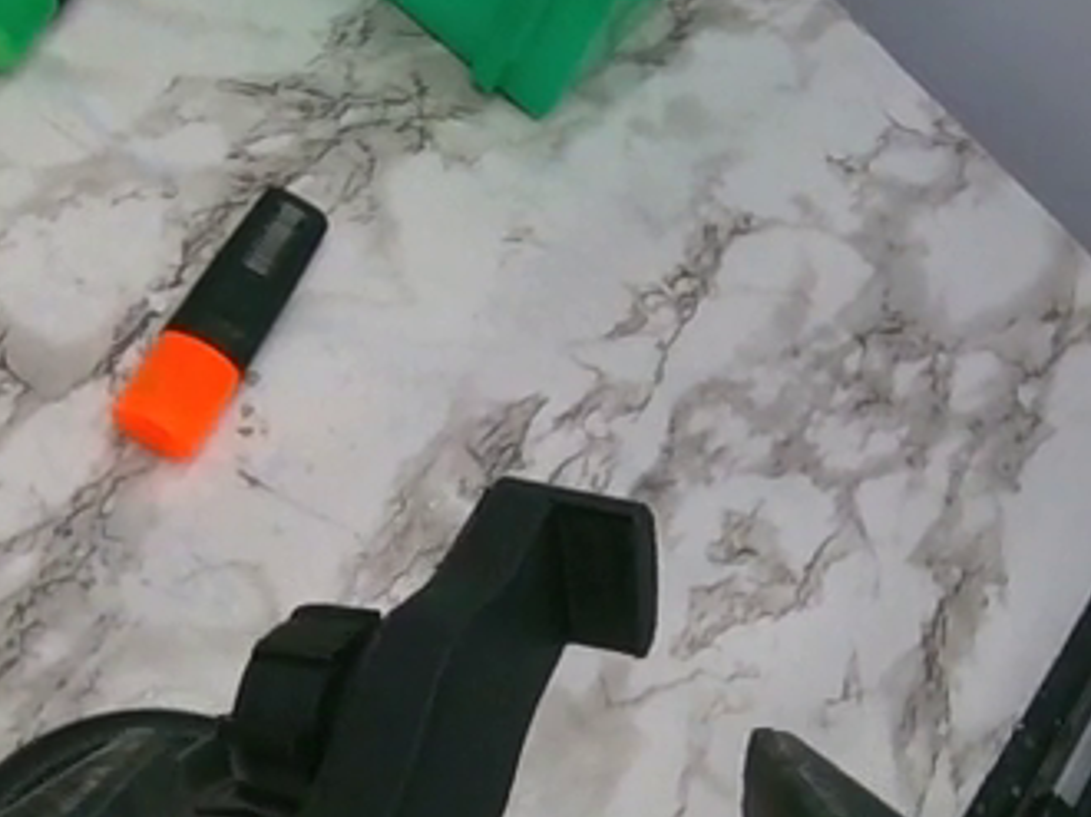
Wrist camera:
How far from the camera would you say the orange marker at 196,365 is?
~0.382 m.
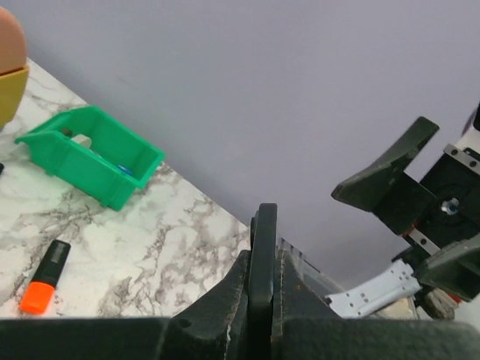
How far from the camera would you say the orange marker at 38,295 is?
~0.397 m.
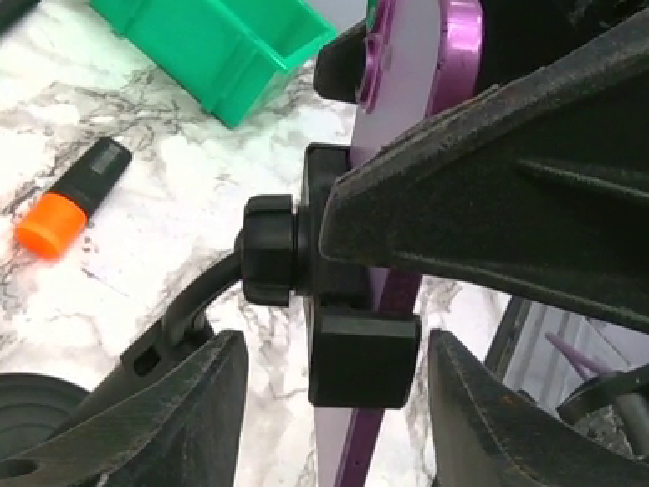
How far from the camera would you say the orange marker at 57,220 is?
~0.358 m.
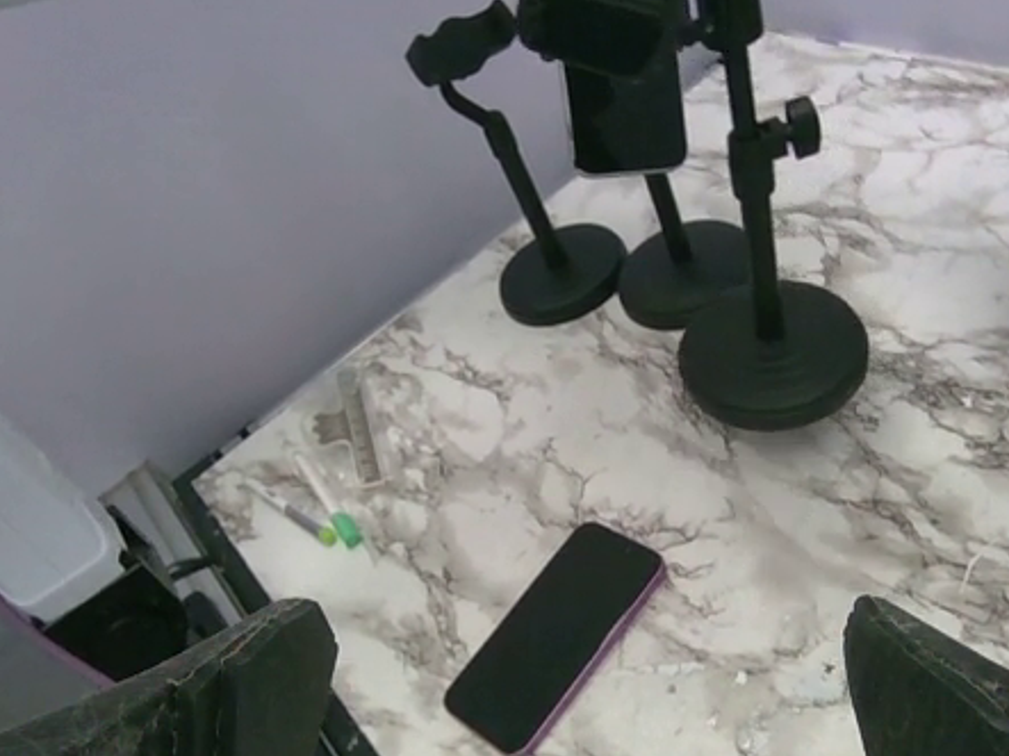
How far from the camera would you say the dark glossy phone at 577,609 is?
~0.534 m.
